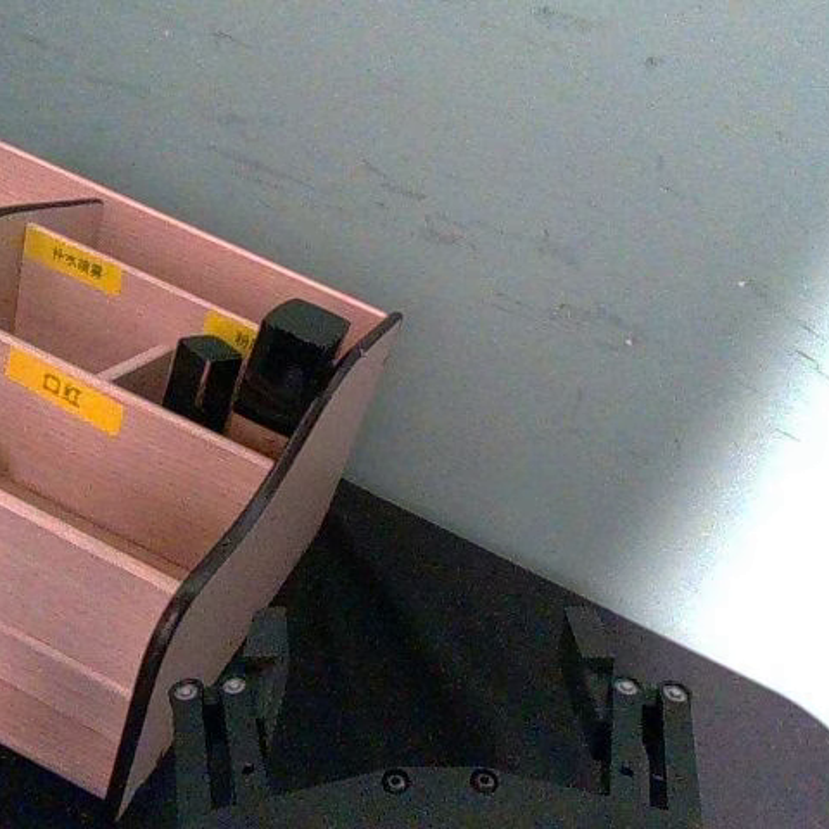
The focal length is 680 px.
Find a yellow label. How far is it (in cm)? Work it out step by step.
Position in the image: (30, 372)
Opposite edges: (9, 360), (122, 423)
Apparent span = sqrt((122 - 9)^2 + (423 - 360)^2) = 129 px
True span: about 5.0 cm
Distance from the camera = focal length * true span / apparent span = 680 * 5.0 / 129 = 26.4 cm
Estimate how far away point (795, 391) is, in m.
0.36
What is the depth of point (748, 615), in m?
0.41
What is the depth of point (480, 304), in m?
0.40
